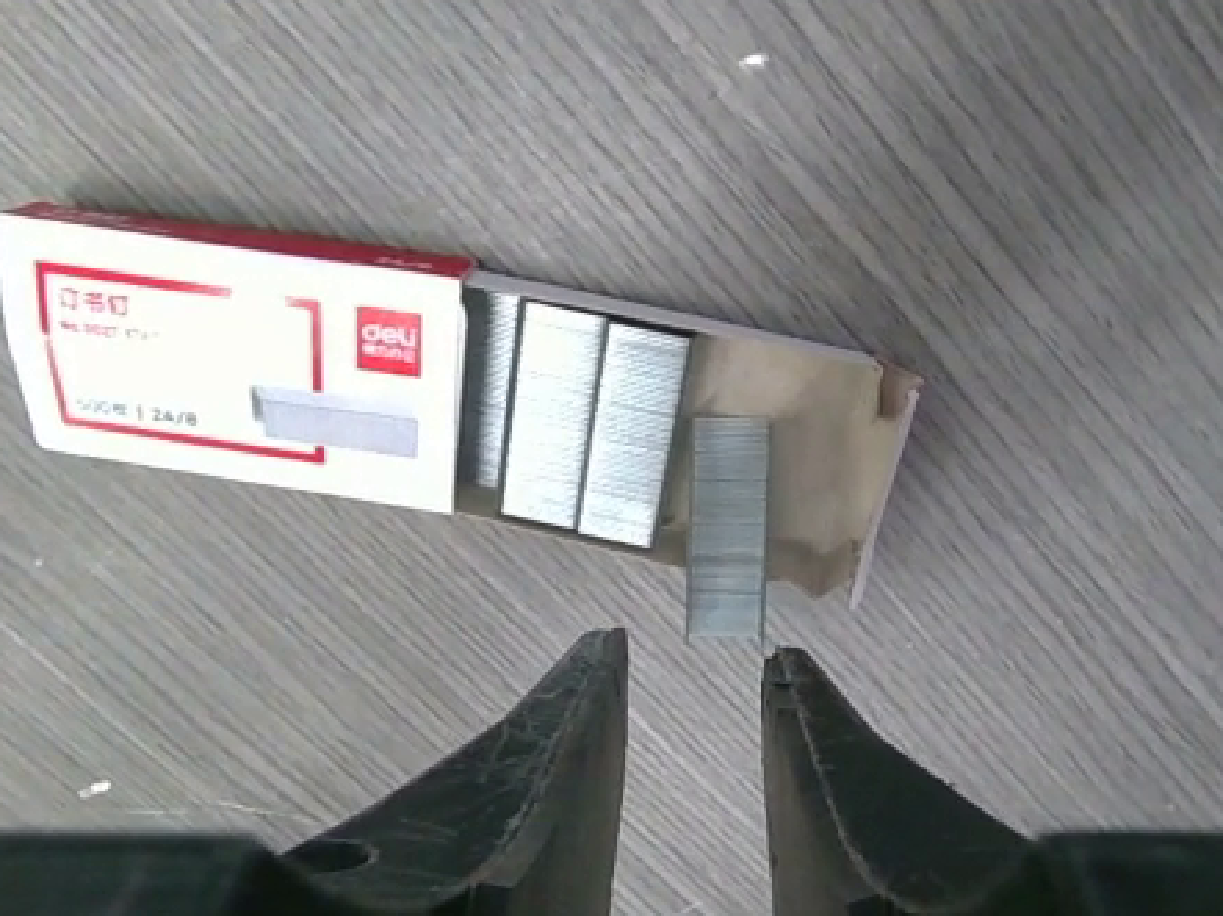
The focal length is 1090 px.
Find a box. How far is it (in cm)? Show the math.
Position in the image: (222, 352)
Edges: (420, 508), (467, 258)
Size in pixels = sqrt((467 - 420)**2 + (508 - 258)**2) = 254 px
Real size ~ 4.0 cm
Distance = focal length * real size / size in pixels = 1090 * 4.0 / 254 = 17.2 cm
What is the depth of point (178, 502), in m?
0.191
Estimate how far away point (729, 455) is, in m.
0.173
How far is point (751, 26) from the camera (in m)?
0.148
